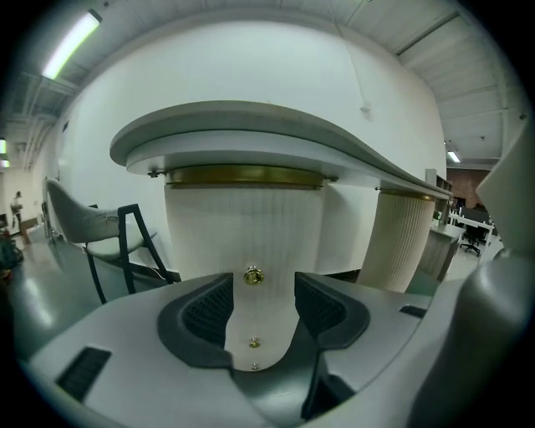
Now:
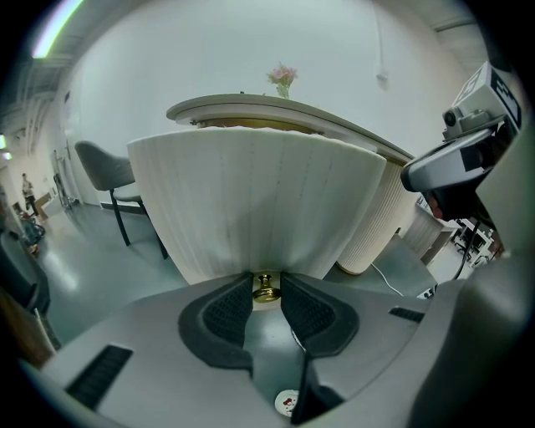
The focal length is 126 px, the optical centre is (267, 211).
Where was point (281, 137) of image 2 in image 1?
moved
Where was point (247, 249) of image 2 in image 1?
moved
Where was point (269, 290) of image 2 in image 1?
moved
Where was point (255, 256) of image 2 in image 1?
moved
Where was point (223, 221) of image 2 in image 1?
moved
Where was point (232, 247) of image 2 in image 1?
moved
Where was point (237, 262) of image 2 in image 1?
moved
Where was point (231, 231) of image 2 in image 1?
moved
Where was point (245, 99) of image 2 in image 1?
[220, 114]
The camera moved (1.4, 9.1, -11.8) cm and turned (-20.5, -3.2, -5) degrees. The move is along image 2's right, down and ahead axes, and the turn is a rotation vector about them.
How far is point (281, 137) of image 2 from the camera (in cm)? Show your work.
In image 1: it moved, so can't triangulate
Estimated depth ≈ 5.8 cm
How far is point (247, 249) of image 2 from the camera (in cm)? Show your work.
In image 1: it moved, so can't triangulate
Estimated depth ≈ 9.2 cm
